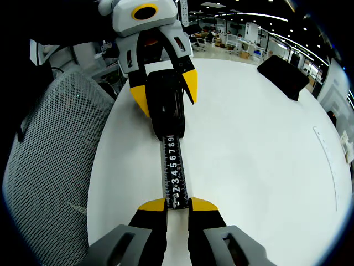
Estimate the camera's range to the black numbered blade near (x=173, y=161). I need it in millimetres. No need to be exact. 143 millimetres.
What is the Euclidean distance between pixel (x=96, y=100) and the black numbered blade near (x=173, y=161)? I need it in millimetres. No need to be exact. 252 millimetres.
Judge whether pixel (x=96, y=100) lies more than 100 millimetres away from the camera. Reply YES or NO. YES.
